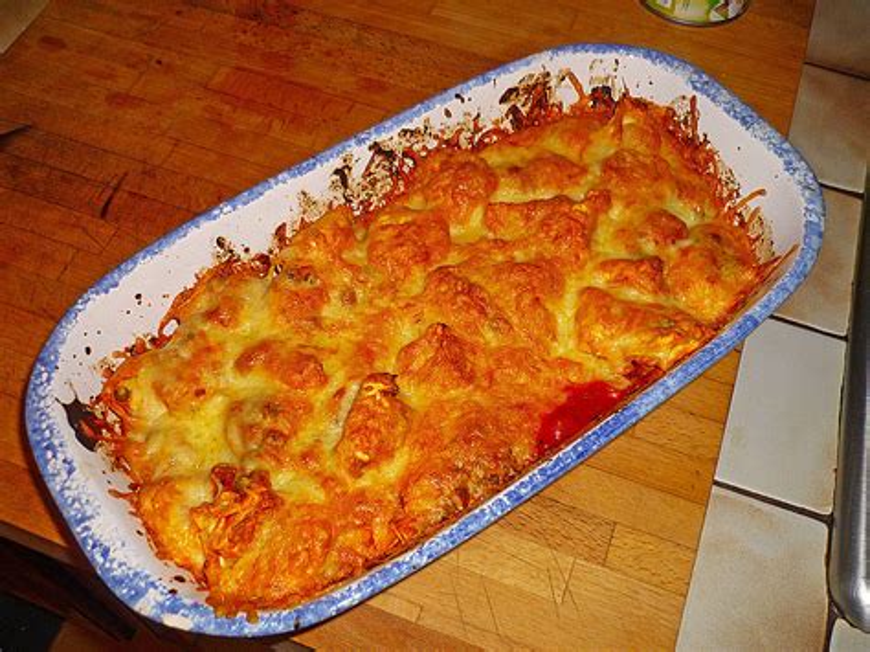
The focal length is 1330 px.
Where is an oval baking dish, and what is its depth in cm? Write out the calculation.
Location: (285, 204)
Edge pixels: (48, 485), (769, 127)
Size in the image = √((769 - 48)² + (485 - 127)²) = 805 px
Physical size ≈ 37.0 cm
Distance = focal length · physical size / size in the image = 1330 · 37.0 / 805 = 61.1 cm
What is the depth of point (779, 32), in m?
0.799
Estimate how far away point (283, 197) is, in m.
0.639
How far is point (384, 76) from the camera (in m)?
0.775
